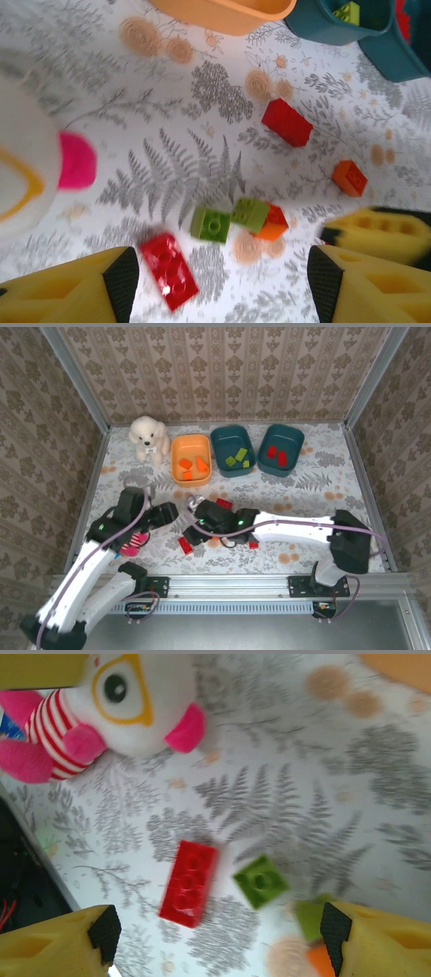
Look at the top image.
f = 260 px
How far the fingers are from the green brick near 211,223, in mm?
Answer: 168
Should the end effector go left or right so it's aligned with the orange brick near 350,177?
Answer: right
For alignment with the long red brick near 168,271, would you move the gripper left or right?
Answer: left
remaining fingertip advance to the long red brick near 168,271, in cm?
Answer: 9.8
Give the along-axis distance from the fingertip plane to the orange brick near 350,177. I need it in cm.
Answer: 25.1
